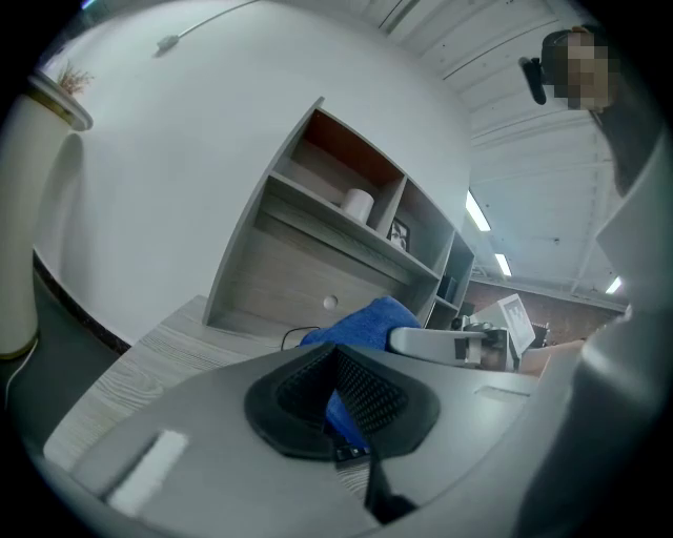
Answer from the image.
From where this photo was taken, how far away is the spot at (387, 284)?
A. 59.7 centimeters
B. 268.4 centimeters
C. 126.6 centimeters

A

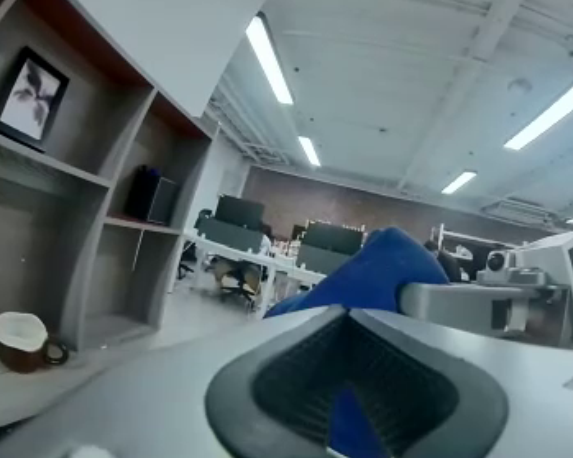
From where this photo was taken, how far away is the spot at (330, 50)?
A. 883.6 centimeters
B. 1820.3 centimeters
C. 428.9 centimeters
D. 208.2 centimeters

D

